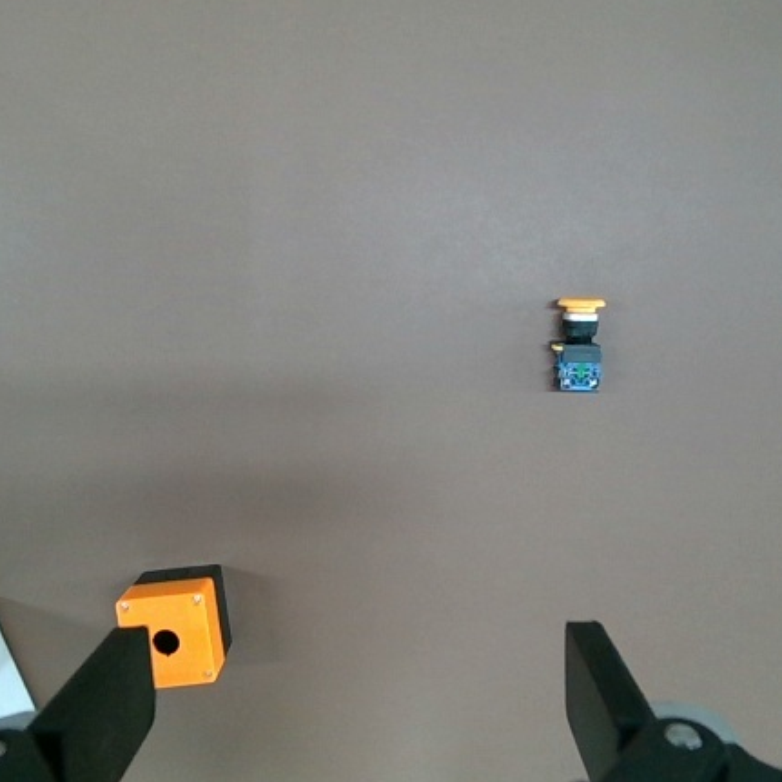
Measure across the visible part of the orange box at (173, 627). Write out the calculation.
Real size ≈ 9.4 cm
Edge pixels: (167, 571), (181, 684)
Size in the image = sqrt((181 - 167)^2 + (684 - 571)^2) = 114 px
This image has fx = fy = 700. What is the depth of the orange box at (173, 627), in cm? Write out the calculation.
Depth = focal length * real size / size in the image = 700 * 9.4 / 114 = 57.7 cm
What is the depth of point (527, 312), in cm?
59.8
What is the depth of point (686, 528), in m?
0.62
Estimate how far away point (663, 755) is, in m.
0.10
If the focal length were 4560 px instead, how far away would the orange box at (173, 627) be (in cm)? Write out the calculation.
Depth = focal length * real size / size in the image = 4560 * 9.4 / 114 = 376.0 cm
